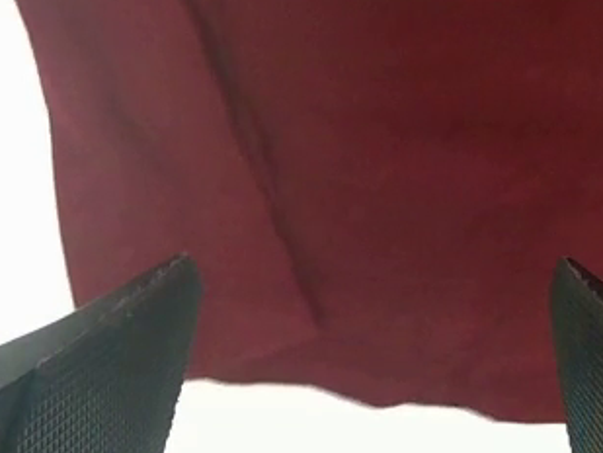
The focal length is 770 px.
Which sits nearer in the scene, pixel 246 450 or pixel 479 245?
pixel 479 245

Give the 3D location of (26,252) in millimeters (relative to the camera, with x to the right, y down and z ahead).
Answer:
(-79, 7, 235)

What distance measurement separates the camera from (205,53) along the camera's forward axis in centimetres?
19.6

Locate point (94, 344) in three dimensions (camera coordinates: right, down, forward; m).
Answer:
(-0.026, 0.015, 0.104)

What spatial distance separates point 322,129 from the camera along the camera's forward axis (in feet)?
0.67

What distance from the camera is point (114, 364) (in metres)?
0.11

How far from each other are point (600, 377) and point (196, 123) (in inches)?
5.24

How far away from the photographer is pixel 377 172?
211 mm

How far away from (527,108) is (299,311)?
0.09m

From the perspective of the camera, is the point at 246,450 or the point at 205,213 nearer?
the point at 205,213

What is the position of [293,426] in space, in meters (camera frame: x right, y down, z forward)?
(-0.002, 0.067, 0.265)

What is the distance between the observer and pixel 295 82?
199 mm

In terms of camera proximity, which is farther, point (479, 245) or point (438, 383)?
point (438, 383)

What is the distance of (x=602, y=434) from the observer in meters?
0.10

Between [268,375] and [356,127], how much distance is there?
0.09 m

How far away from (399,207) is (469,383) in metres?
0.07

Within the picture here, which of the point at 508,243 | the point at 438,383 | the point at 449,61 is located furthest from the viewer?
the point at 438,383

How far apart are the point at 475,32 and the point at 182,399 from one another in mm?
152

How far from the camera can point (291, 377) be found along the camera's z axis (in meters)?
0.25

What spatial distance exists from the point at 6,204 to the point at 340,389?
115mm

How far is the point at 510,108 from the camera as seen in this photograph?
7.72 inches

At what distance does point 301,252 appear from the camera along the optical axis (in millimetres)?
226

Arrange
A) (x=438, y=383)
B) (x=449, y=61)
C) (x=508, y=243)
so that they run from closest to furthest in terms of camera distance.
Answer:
(x=449, y=61)
(x=508, y=243)
(x=438, y=383)
